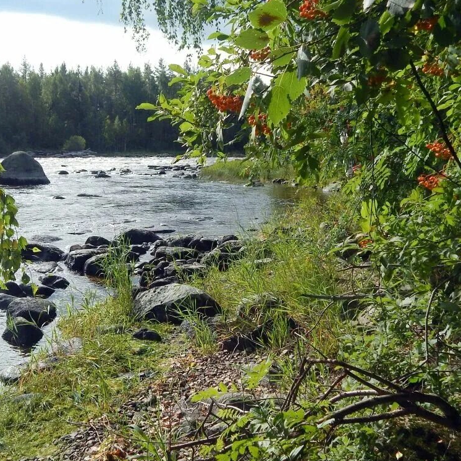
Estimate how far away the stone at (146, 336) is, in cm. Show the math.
Edges: (132, 334), (161, 338)
Real size: about 30.5 cm
Apparent size = sqrt((161 - 132)^2 + (338 - 334)^2) = 29 px
Focal length: about 480 px
Distance = focal length * real size / apparent size = 480 * 30.5 / 29 = 504.8 cm
